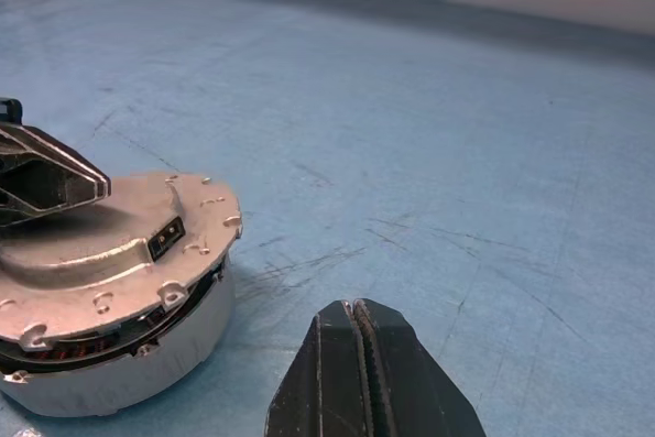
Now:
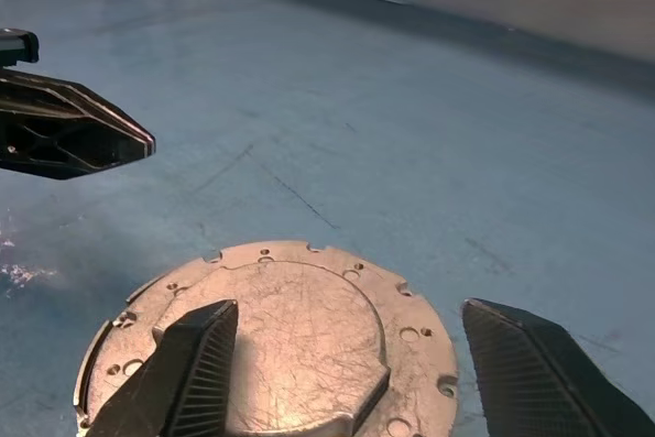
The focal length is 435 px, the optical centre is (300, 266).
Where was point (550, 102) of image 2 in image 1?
[383, 45]
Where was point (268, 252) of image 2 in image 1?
hidden
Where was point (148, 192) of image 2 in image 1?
hidden
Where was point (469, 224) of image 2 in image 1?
[300, 152]
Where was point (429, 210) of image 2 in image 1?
[267, 147]
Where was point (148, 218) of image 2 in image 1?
hidden
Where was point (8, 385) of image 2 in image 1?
out of view
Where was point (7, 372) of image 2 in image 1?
out of view
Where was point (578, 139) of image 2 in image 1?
[402, 72]
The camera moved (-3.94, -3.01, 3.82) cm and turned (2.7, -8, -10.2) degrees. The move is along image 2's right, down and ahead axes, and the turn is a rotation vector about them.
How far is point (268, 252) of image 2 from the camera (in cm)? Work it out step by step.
Same point in image 1: hidden, so can't triangulate
Depth ≈ 13.9 cm
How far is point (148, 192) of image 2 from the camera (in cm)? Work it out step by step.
Same point in image 1: hidden, so can't triangulate
Depth ≈ 23.6 cm
